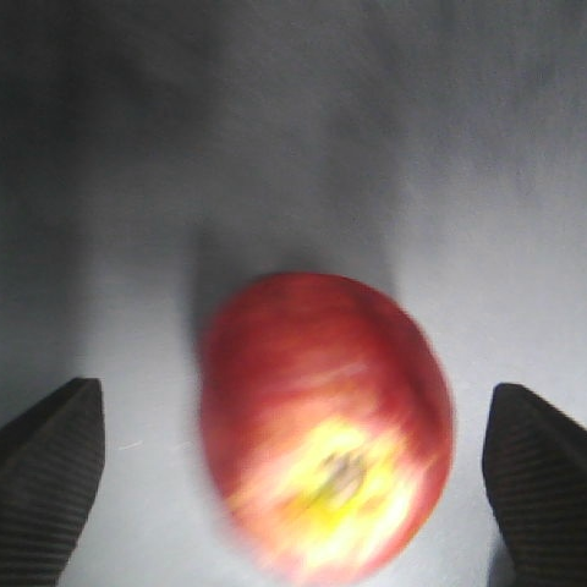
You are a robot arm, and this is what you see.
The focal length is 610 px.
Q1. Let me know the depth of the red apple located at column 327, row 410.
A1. 13.6 cm.

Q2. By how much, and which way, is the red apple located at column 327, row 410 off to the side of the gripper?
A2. 0.6 cm right.

